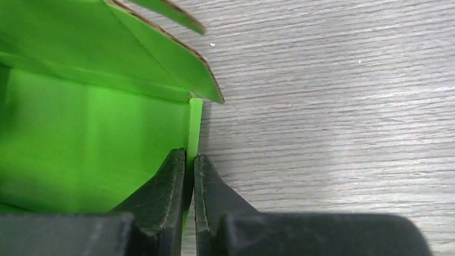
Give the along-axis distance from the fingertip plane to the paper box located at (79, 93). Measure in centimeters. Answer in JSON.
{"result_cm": 4}

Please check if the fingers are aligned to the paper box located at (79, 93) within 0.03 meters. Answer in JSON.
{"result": false}

